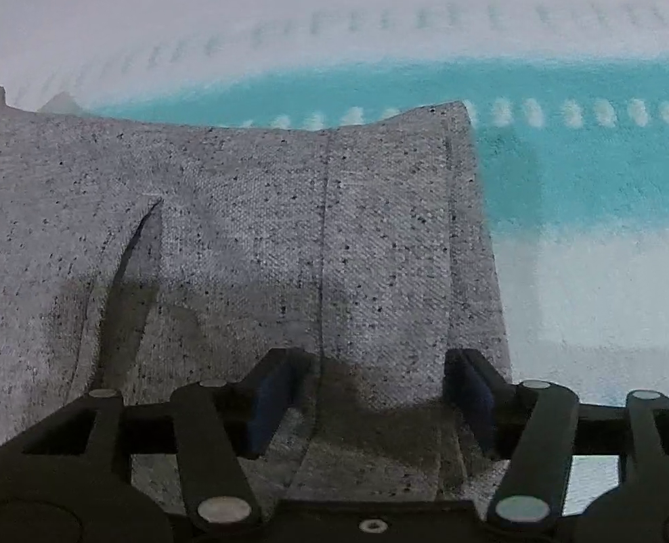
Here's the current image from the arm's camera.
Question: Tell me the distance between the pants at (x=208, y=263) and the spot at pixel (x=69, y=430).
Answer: ~7.6 centimeters

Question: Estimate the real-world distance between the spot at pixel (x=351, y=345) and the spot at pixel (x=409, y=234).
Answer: ~3.5 centimeters

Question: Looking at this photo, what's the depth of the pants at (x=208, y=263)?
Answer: ~15.2 centimeters

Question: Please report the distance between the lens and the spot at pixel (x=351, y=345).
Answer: ~13.1 centimeters

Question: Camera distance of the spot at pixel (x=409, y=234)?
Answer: ~14.0 centimeters

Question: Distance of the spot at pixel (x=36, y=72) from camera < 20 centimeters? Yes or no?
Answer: No

